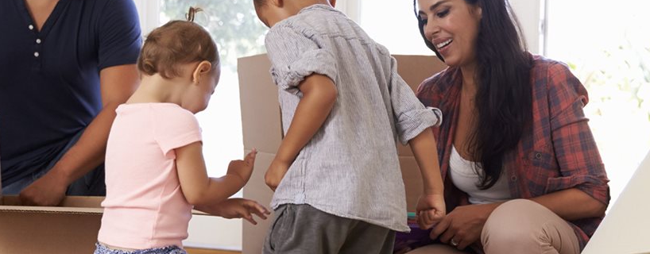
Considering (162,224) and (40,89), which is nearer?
(162,224)

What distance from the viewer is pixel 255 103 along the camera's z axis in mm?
2284

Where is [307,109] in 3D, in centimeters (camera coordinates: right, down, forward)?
(-3, -3, 150)

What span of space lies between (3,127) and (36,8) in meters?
0.27

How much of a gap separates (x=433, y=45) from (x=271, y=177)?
580 millimetres

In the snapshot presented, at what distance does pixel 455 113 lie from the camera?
2003mm

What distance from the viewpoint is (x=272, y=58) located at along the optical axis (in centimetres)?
162

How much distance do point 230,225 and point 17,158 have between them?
65.8 inches

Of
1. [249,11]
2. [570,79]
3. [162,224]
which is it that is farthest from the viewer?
[249,11]

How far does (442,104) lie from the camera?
204 centimetres

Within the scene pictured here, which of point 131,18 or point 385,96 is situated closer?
point 385,96

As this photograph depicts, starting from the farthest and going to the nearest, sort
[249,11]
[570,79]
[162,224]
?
[249,11] > [570,79] > [162,224]

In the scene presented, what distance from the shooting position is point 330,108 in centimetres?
152

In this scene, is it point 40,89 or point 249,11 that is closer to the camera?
point 40,89

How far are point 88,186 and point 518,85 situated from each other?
934 millimetres

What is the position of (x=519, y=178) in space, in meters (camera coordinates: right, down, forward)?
(0.40, 0.11, 1.93)

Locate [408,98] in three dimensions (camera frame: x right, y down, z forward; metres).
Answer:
(0.15, -0.05, 1.67)

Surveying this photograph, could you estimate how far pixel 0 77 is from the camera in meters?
2.02

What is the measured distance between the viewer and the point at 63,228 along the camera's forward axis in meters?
1.66

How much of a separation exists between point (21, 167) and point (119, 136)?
61 centimetres

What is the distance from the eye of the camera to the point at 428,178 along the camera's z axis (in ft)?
5.44

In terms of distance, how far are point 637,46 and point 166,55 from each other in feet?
9.68

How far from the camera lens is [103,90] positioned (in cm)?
199
